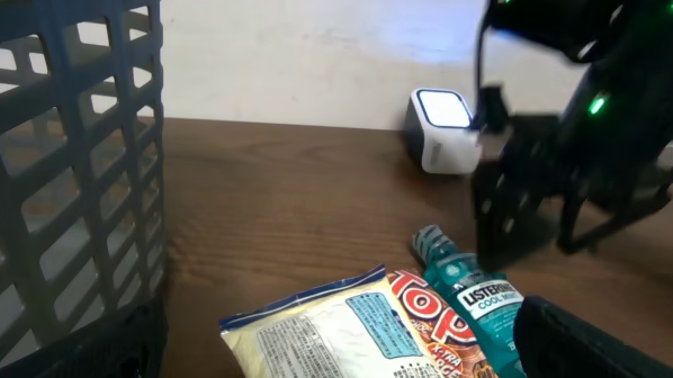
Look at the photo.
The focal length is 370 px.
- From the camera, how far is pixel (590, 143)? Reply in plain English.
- Estimated at 22.6 cm.
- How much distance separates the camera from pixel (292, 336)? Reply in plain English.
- Close to 22.6 cm.
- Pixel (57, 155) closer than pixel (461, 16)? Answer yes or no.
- Yes.
